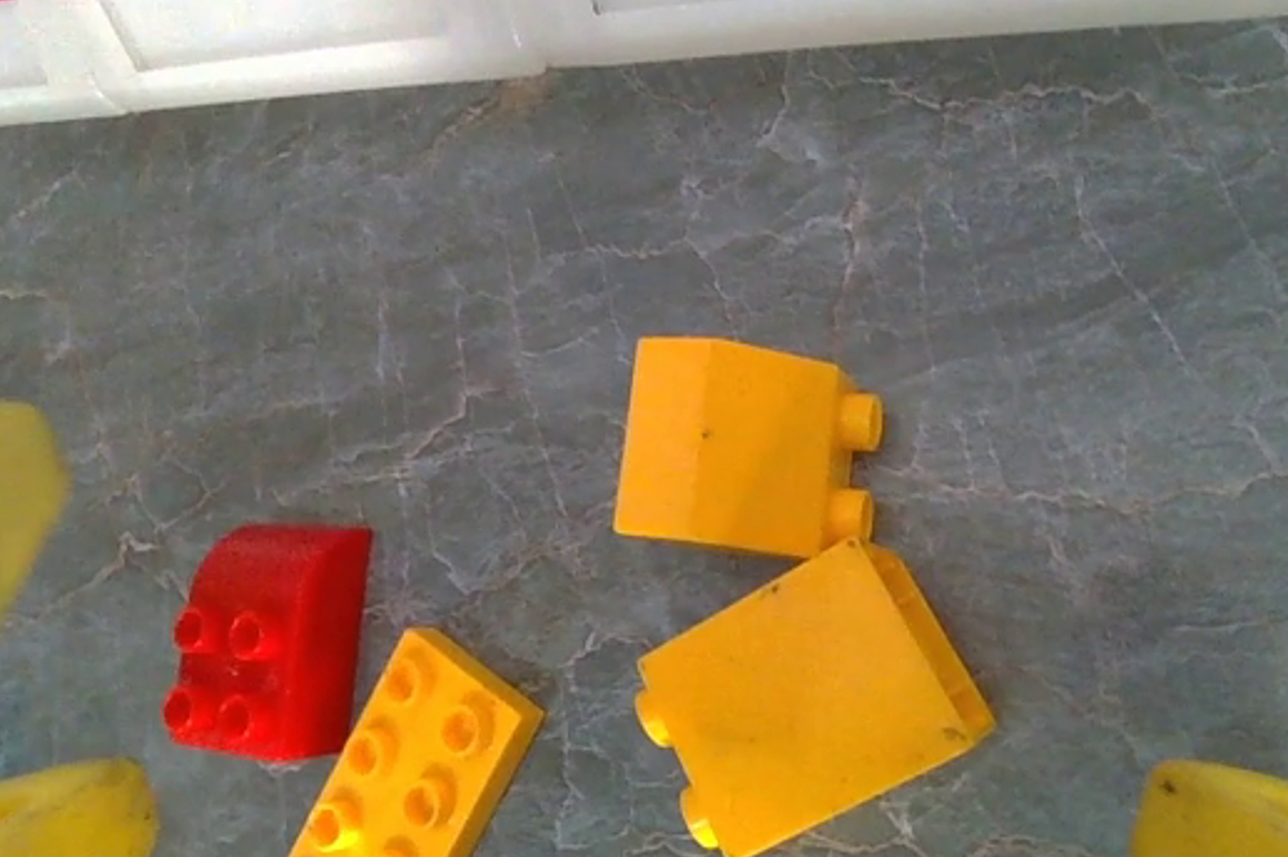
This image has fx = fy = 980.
Q: Keeping the yellow lego at pixel [419, 781] visible while masking the yellow brick at pixel [823, 688], from which side of the image should a card slide in: left or right?
A: Right.
Q: If you stuck a marker halfway between the yellow lego at pixel [419, 781] and the yellow brick at pixel [823, 688], which side of the marker would the yellow brick at pixel [823, 688] be on, left or right?
A: Right.
